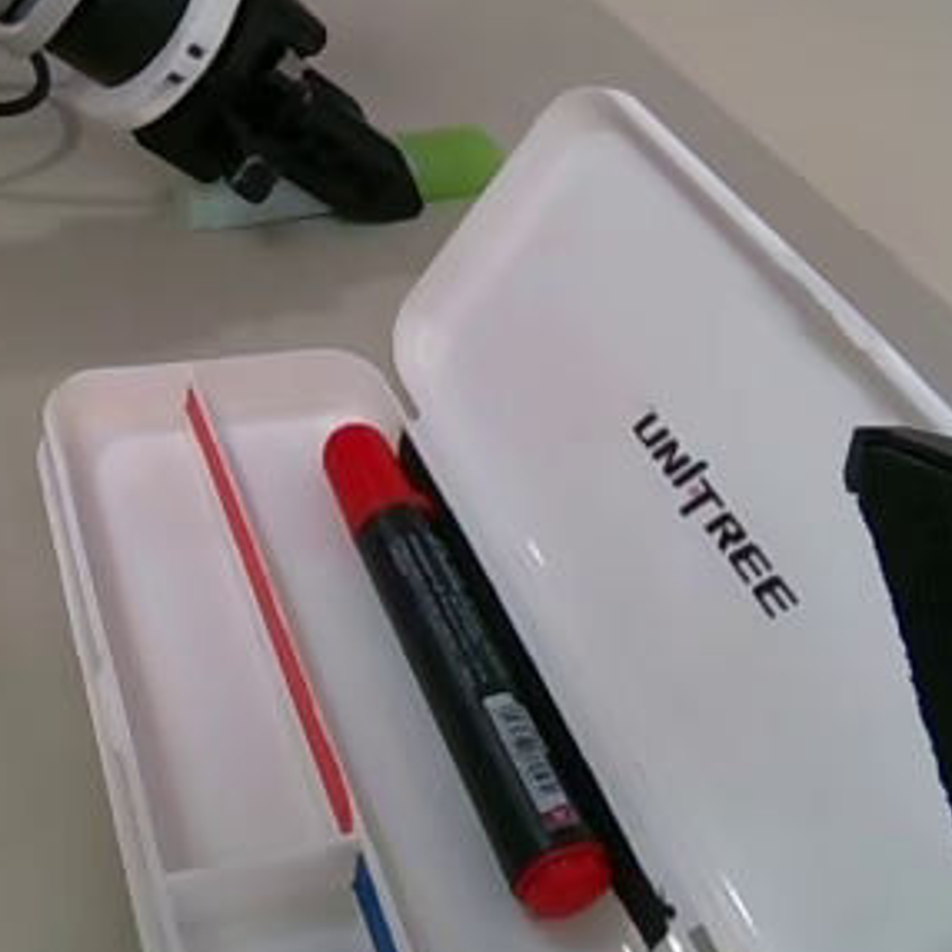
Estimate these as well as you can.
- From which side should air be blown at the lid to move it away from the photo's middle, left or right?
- Left.
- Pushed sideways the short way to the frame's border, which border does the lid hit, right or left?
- Right.
